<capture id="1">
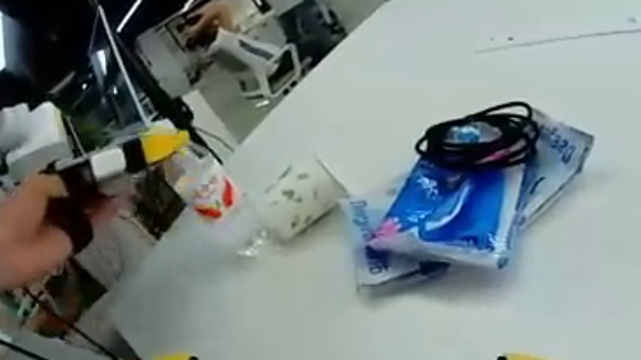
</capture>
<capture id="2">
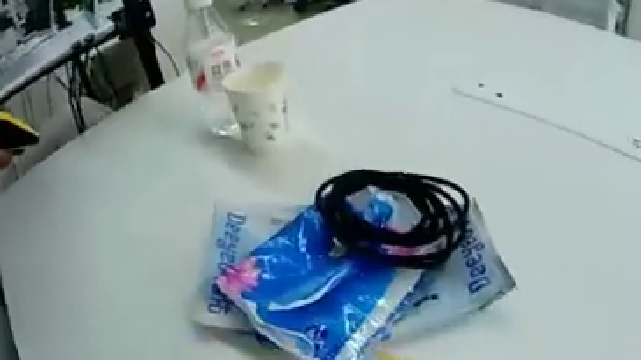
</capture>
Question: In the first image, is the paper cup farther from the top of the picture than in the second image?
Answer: yes

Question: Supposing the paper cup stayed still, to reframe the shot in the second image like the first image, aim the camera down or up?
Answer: up

